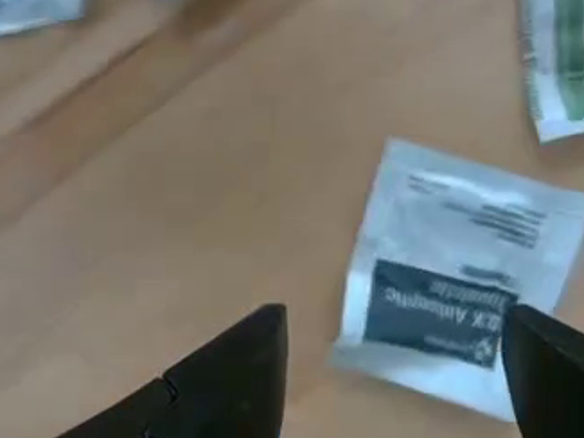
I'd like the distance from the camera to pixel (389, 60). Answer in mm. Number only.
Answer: 121
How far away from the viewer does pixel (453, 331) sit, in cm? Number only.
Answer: 13.9
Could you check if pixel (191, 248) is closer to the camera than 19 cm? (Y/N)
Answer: Y
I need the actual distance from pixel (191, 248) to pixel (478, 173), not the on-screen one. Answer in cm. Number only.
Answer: 6.7
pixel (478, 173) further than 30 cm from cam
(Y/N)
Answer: N
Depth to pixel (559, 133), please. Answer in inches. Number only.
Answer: 4.9
